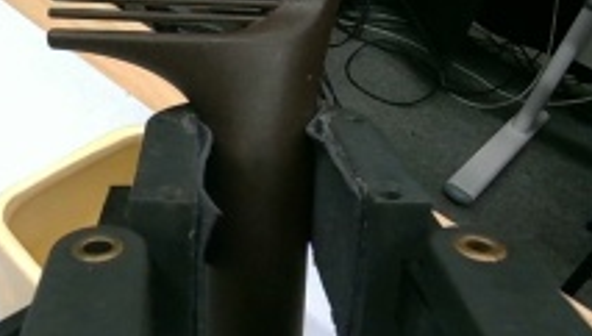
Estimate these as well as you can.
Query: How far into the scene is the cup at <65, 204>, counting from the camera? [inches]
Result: Roughly 8.6 in from the viewpoint.
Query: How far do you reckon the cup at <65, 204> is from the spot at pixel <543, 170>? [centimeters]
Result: Around 153.1 cm, point to point.
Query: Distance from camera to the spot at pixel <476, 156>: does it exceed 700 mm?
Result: yes
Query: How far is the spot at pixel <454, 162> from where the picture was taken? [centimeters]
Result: About 154.2 cm.
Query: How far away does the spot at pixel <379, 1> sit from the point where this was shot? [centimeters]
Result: 200.7 cm or so.
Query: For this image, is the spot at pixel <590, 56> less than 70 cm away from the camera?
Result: no
